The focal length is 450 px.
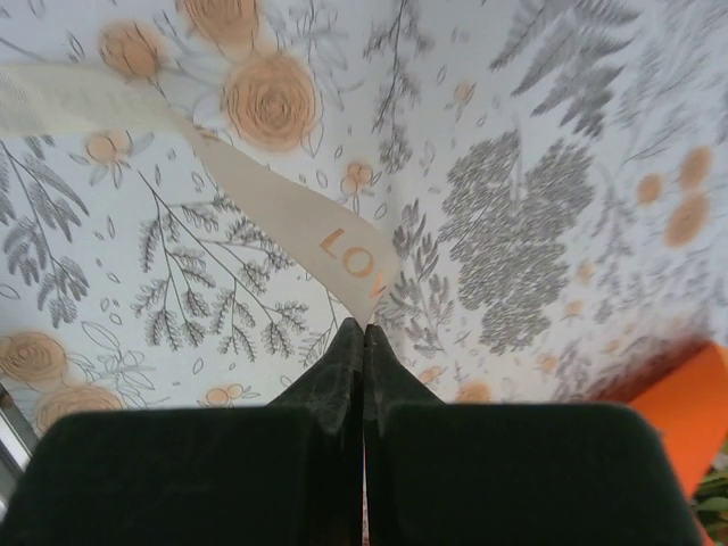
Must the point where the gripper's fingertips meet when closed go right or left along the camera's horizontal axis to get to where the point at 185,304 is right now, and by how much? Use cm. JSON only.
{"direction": "left", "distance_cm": 8.6}

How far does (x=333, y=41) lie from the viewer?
0.625ft

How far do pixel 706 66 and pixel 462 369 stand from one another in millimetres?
238

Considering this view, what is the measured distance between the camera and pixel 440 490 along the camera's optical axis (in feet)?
0.098

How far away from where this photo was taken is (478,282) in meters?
0.277

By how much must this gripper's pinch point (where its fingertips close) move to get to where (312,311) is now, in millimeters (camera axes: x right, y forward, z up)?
(-27, 95, -2)

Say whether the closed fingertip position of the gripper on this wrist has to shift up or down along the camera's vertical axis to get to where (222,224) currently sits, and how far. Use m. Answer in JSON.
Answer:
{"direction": "up", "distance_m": 0.042}

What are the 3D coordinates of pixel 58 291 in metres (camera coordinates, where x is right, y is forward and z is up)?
(-0.133, 0.195, -0.008)

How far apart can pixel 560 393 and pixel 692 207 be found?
0.168 m

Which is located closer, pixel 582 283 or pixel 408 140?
pixel 408 140

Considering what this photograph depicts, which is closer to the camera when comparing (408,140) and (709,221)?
(408,140)

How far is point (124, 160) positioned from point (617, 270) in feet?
1.035

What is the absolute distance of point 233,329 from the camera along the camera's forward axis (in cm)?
23.3

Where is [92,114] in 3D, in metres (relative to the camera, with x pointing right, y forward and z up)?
(-0.104, 0.172, 0.062)

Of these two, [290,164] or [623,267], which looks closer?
[290,164]

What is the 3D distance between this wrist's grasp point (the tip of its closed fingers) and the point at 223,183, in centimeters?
9.8

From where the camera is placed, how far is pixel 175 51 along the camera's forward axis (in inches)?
6.79

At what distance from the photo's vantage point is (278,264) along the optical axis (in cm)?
22.5

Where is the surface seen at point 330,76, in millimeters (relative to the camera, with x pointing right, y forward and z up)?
(-13, 196, 87)

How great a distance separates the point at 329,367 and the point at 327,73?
5.70 inches

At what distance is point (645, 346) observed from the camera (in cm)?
37.2

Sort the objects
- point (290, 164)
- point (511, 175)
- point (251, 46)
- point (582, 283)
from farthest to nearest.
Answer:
point (582, 283) → point (511, 175) → point (290, 164) → point (251, 46)

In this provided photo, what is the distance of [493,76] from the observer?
222 millimetres

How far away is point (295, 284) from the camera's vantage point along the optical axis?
0.234 m

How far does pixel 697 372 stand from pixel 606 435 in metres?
0.445

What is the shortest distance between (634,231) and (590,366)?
4.57 inches

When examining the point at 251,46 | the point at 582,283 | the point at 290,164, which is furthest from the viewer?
the point at 582,283
